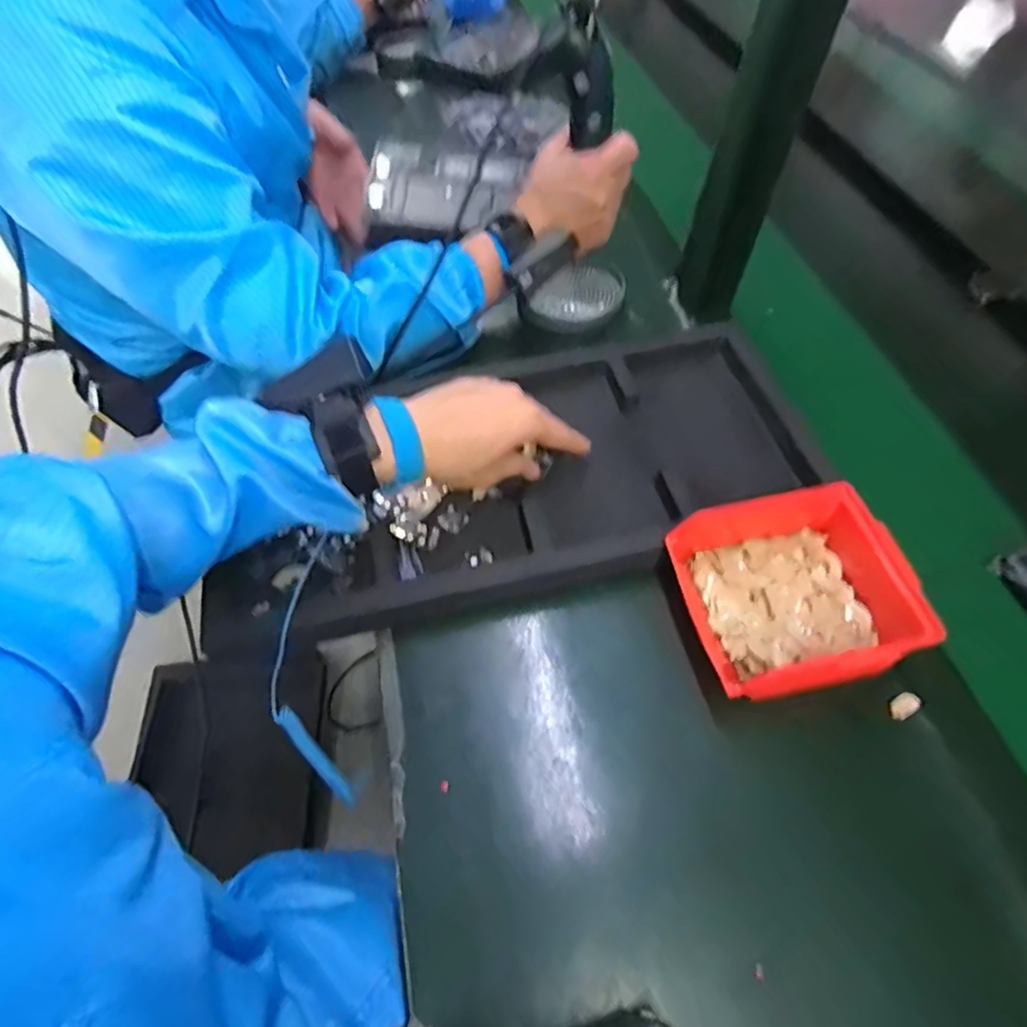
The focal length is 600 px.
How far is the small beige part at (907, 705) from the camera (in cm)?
40.2
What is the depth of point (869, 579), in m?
0.38
